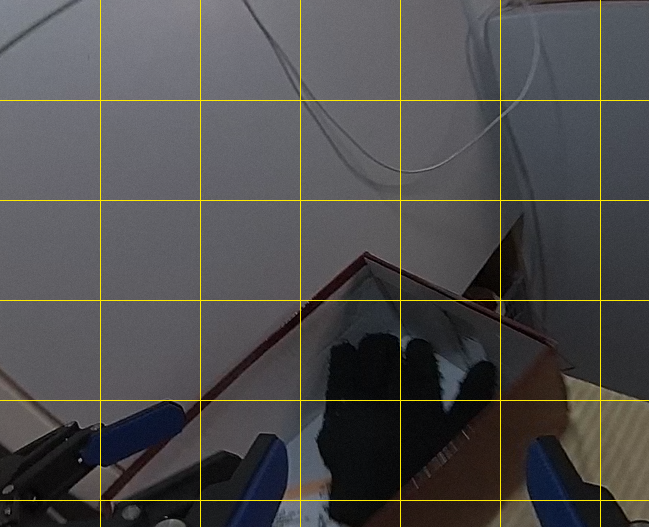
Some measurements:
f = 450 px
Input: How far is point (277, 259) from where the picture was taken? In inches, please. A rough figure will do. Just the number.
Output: 15
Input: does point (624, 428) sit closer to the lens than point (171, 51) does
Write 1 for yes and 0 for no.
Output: 1
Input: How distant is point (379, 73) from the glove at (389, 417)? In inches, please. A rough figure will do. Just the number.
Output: 13
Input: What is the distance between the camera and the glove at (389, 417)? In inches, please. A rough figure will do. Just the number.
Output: 12
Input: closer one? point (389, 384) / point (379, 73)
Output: point (389, 384)
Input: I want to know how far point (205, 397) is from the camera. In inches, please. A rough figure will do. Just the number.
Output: 13
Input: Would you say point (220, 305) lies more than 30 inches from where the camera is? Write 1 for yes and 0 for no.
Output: 0
